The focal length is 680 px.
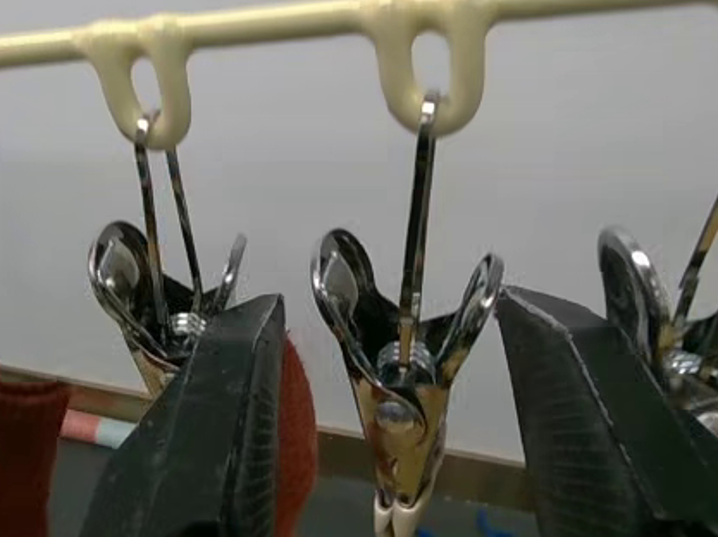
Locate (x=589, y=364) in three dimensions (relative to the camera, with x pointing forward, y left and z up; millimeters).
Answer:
(76, -26, -11)

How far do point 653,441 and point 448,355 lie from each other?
0.056 meters

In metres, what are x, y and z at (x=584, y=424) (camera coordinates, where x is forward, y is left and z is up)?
(0.073, -0.024, -0.017)

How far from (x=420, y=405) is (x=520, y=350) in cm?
3.8

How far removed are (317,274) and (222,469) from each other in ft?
0.199

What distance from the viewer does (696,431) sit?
0.224 feet

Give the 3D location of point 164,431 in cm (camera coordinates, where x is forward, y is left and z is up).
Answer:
(6.8, 2.0, -1.6)

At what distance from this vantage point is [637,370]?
7.5 centimetres

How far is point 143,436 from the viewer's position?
0.069 meters

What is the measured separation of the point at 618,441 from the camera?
0.220 feet

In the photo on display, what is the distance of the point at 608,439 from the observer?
6.8 centimetres

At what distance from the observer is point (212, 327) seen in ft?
0.281

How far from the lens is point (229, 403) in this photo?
0.071 m

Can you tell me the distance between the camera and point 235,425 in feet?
0.225

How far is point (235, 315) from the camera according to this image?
9.0 cm
